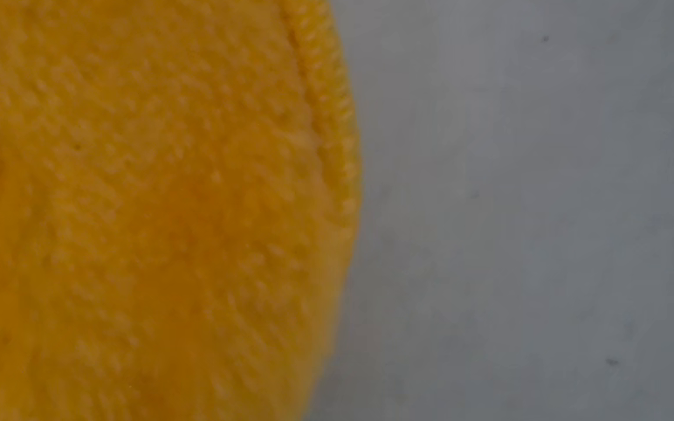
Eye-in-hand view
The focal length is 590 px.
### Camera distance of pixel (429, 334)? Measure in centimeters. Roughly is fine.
Along the camera's viewing axis, pixel (429, 334) is 10 centimeters out.

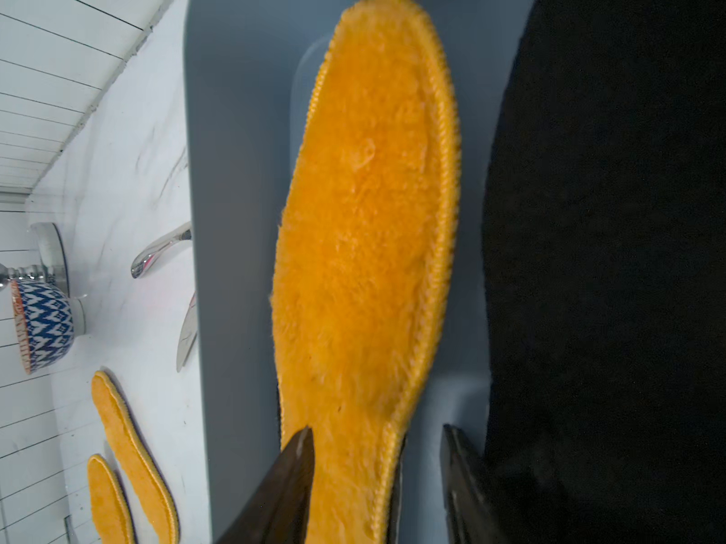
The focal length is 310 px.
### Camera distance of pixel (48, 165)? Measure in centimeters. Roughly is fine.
Along the camera's viewing axis, pixel (48, 165) is 58 centimeters out.

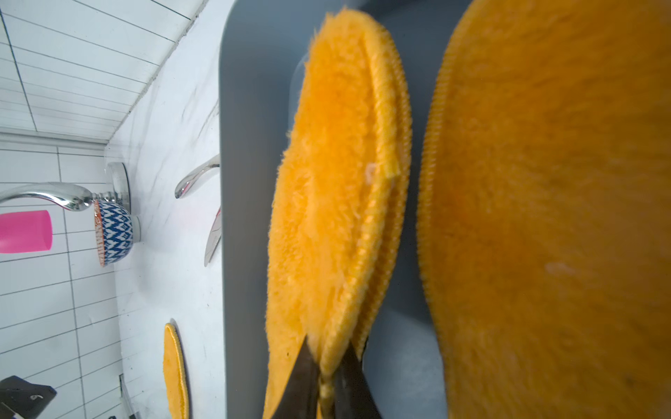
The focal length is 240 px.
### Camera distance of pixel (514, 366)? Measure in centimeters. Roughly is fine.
Along the camera's viewing axis, pixel (514, 366) is 7 centimeters out.

